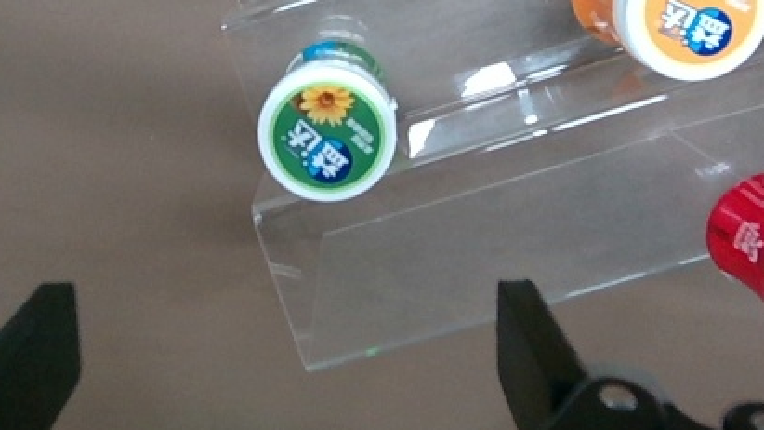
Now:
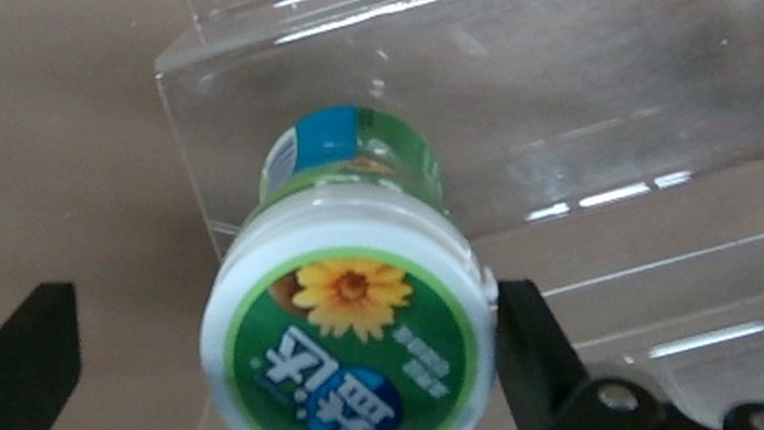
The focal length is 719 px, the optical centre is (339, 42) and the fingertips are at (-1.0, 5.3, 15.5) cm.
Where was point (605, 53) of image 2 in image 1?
[479, 8]
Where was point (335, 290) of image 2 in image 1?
[319, 101]
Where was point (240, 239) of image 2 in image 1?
[276, 84]
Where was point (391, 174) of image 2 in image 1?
[350, 59]
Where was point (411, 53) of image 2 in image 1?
[369, 11]
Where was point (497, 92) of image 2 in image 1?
[418, 32]
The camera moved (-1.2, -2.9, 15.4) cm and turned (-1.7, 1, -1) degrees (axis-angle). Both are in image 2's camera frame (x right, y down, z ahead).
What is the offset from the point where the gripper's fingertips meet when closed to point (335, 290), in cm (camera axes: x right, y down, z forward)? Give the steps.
Match in image 1: (319, 101)
Lens distortion: small
Without the rotation = (319, 101) rotated by (1.7, -1, 1) degrees = (306, 79)
Shift in y = 79 − 290 = -211 px
Pixels from centre = 79 − 42 = 37 px
Depth = (focal length × move down − pixels from centre × move ahead) / shift = (719 × (-2.9) − 37 × 15.4) / (-211) = (-2085.1 − 569.8) / (-211) = -2654.9 / (-211) = 12.6 cm
Right of the camera = (x − centre x) × depth / focal length = (335 − 339) × 12.6 / 719 = -0.1 cm
Down from the camera = (y − centre y) × depth / focal length = (290 − 42) × 12.6 / 719 = 4.3 cm
Offset = (right, down, depth) − fingertips = (-0.1, 4.3, 12.6) − (-1.0, 5.3, 15.5) = (0.9, -1.0, -2.9) cm
Between the fingers? maybe
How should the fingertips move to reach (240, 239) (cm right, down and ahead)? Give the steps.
Match in image 1: (276, 84)
Lens distortion: small
Without the rotation = (276, 84) rotated by (1.7, -1, 1) degrees = (263, 61)
Shift in y = 61 − 239 = -178 px
Pixels from centre = 61 − 42 = 19 px
Depth = (focal length × move down − pixels from centre × move ahead) / shift = (719 × (-2.9) − 19 × 15.4) / (-178) = (-2085.1 − 292.6) / (-178) = -2377.7 / (-178) = 13.4 cm
Right of the camera = (x − centre x) × depth / focal length = (240 − 339) × 13.4 / 719 = -1.8 cm
Down from the camera = (y − centre y) × depth / focal length = (239 − 42) × 13.4 / 719 = 3.7 cm
Offset = (right, down, depth) − fingertips = (-1.8, 3.7, 13.4) − (-1.0, 5.3, 15.5) = (-0.8, -1.6, -2.1) cm
Between the fingers? no
